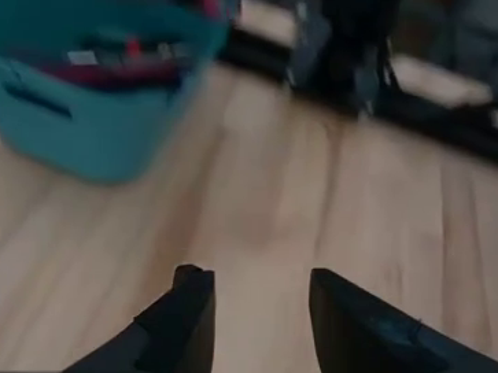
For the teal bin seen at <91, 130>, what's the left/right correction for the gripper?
Left 12.3 centimetres
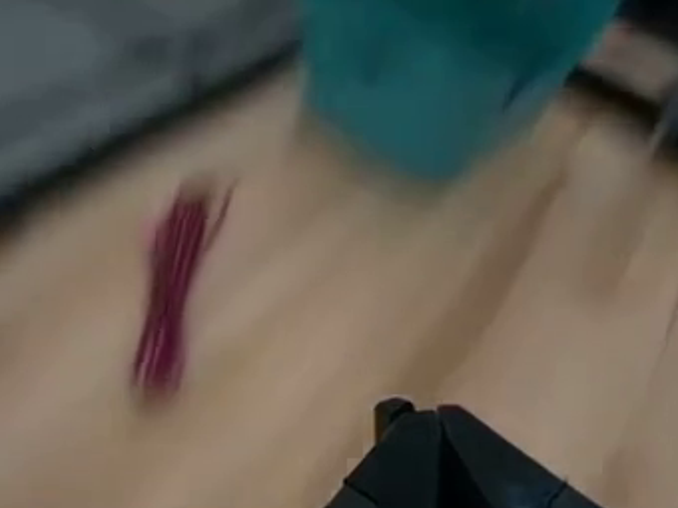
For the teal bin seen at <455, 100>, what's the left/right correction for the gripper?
Right 3.7 centimetres
